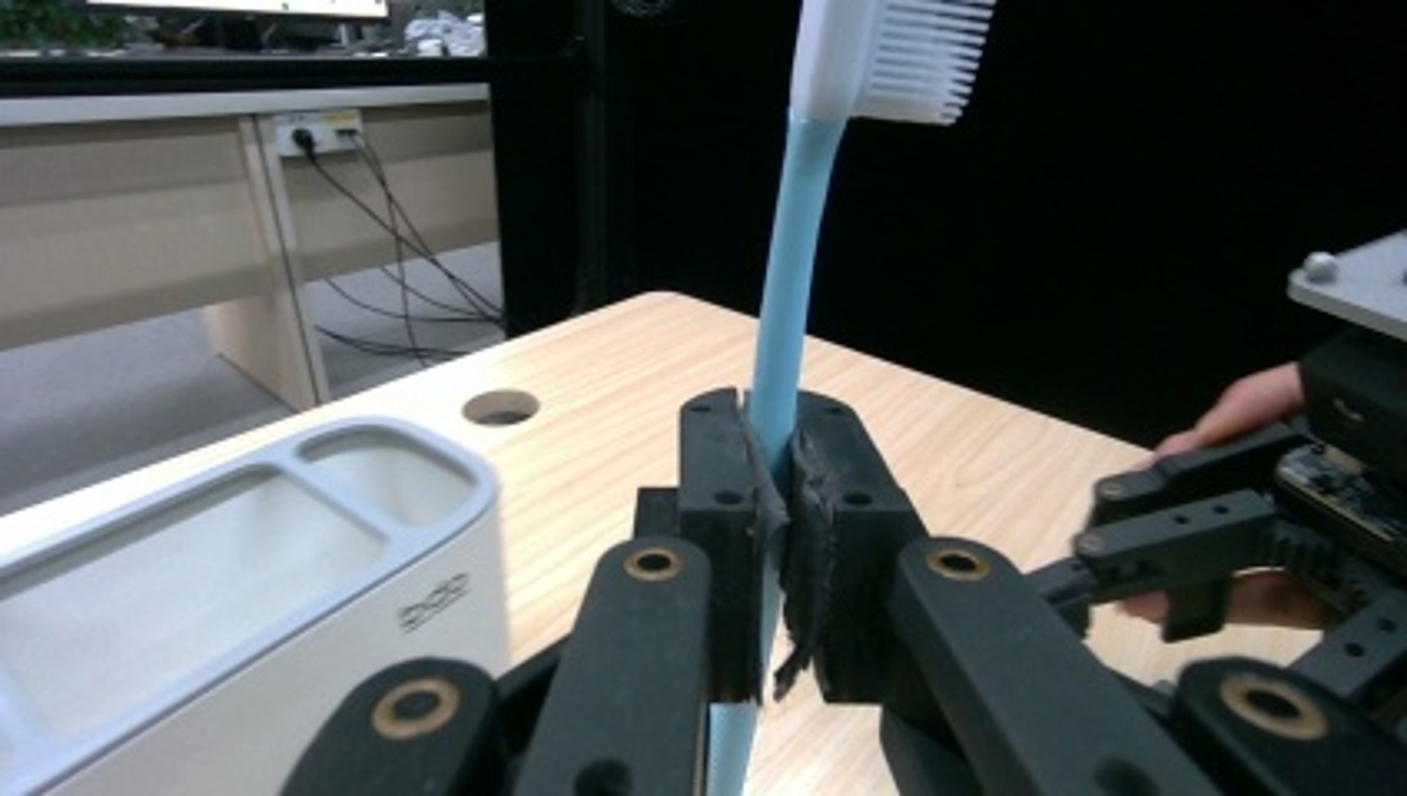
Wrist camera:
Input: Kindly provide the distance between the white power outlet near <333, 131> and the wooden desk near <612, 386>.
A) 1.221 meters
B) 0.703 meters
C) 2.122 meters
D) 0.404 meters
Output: A) 1.221 meters
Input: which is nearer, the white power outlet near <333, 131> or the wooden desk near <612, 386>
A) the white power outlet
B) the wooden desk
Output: B) the wooden desk
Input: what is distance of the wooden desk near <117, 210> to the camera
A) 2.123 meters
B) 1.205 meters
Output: B) 1.205 meters
